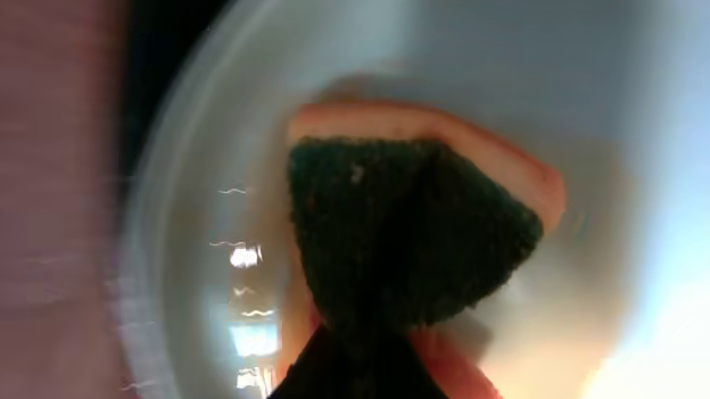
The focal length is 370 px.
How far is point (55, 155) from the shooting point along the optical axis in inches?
3.76

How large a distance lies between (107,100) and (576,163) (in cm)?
12.2

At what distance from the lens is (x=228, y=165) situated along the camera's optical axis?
9.7 centimetres

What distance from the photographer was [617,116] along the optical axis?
93 mm

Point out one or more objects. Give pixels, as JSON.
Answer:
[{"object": "sponge", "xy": [388, 232]}]

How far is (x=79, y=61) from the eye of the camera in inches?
3.57

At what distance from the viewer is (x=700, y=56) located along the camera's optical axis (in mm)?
85

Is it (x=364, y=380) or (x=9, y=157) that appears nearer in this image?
(x=364, y=380)

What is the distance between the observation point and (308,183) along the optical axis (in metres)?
0.093

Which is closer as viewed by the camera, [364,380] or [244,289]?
[364,380]

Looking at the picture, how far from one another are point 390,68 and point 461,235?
0.047 metres

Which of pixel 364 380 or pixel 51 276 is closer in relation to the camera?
pixel 364 380

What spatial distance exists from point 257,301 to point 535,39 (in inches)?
3.90

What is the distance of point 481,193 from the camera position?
9.5 cm

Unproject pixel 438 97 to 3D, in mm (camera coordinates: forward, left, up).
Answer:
(95, -22, 26)

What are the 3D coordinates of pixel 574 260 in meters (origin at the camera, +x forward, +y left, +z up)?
(0.101, -0.060, -0.017)

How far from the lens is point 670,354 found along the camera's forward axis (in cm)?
10.5

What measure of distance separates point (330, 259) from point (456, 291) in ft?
0.112
